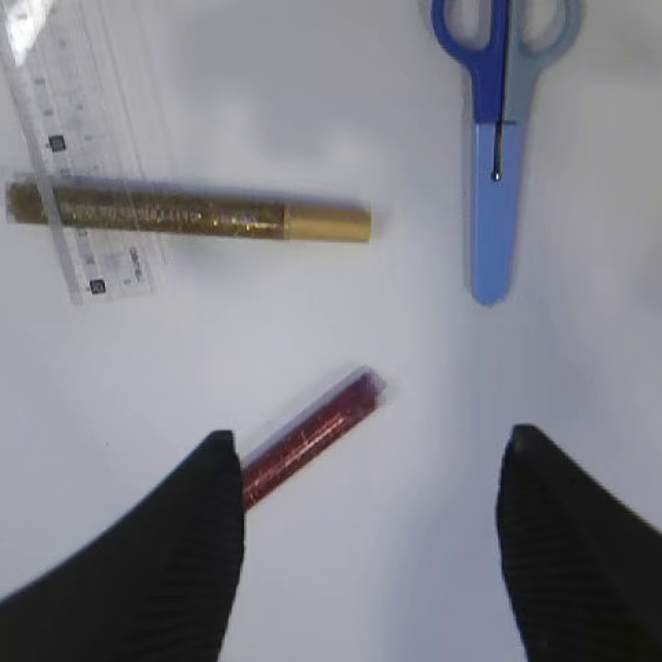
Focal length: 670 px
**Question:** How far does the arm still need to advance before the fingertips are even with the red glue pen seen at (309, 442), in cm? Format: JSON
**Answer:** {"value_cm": 12.5}

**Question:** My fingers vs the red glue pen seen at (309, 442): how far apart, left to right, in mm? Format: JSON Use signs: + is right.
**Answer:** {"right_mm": -21}

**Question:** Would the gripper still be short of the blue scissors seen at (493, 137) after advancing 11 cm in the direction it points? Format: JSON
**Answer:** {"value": true}

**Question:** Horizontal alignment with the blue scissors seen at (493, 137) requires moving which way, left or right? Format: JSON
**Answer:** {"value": "right"}

